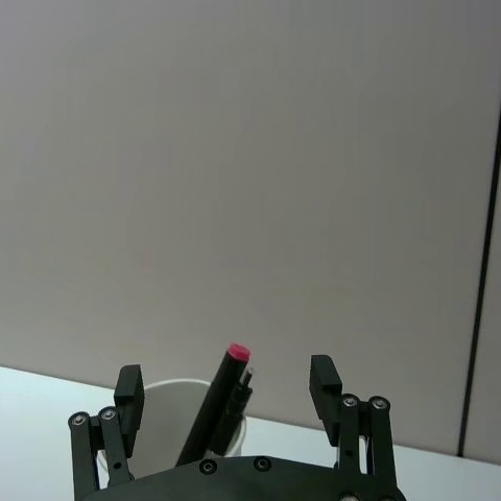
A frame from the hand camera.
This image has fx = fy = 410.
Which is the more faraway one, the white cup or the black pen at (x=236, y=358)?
white cup
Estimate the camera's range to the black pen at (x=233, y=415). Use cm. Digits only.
23.8
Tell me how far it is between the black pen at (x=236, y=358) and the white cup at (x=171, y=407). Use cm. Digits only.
8.4
